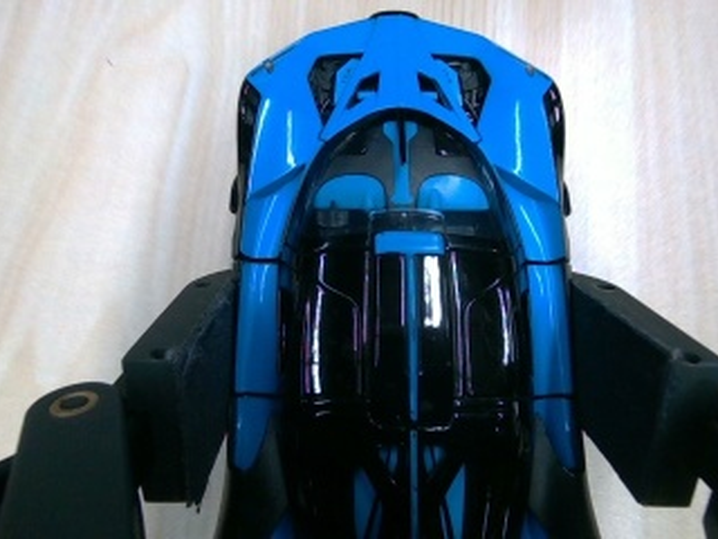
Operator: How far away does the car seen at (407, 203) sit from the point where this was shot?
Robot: 8.2 cm
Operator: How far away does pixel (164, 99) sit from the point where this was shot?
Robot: 13.6 cm
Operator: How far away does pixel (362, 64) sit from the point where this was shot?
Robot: 9.3 cm
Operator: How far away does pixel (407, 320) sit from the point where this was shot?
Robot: 7.2 cm
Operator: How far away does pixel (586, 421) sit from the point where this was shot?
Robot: 7.8 cm
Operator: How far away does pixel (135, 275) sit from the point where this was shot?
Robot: 12.6 cm
